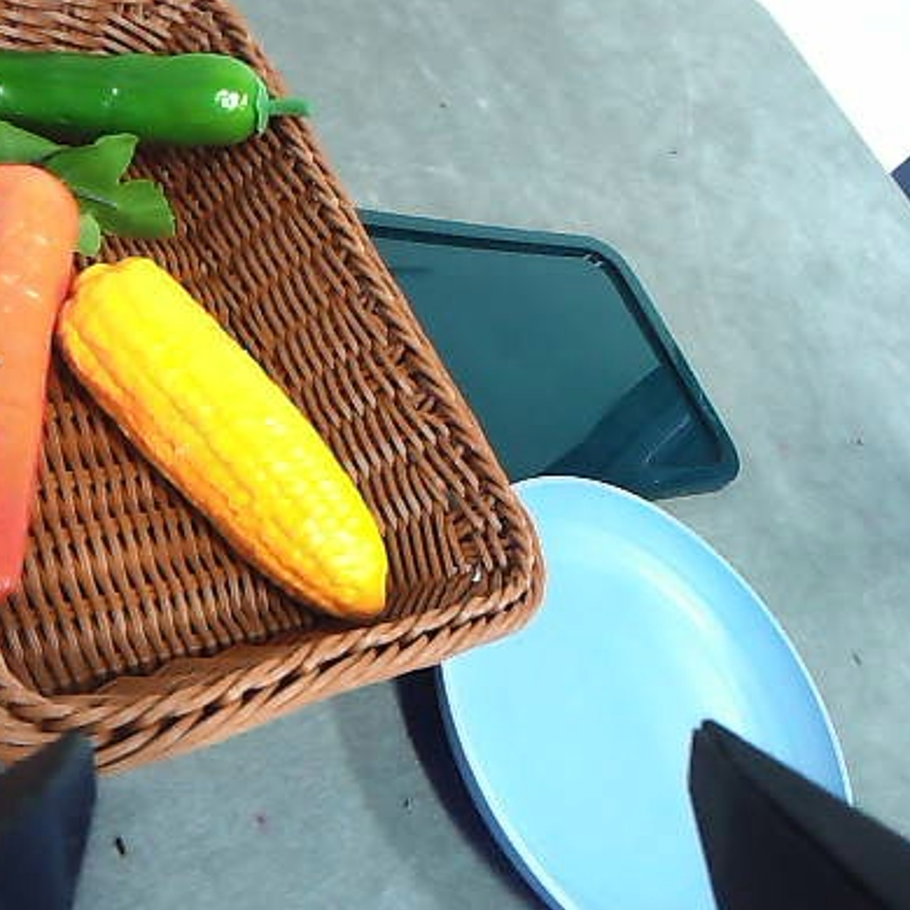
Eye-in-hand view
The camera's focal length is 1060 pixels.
Is the orange carrot's pixel column index in the image higher than the corn's?
no
Imagine wiping the image blank with a sideways stroke beginning at the left border. Does the green pepper seen at 194,96 vanish ahead of the centre point?
yes
If the wrist camera rolled 180 degrees about its lens axis, on which side of the orange carrot would the green pepper seen at 194,96 appear, right or left?
left
